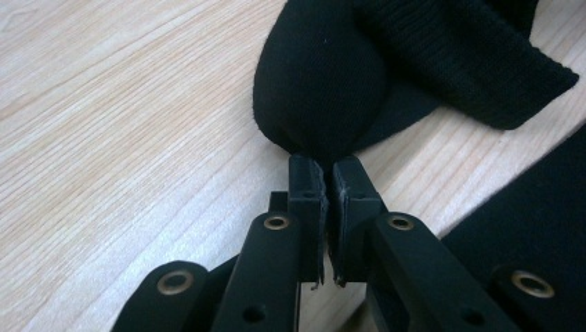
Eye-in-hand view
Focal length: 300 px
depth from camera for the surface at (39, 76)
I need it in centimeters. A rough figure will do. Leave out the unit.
15
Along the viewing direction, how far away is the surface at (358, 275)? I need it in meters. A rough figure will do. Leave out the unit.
0.08
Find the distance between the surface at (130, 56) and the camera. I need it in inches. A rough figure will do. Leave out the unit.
6
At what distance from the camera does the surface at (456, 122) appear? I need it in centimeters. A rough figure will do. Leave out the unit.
12
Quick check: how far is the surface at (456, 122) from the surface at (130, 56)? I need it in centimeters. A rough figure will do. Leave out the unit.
16
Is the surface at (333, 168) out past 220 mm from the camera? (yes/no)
No
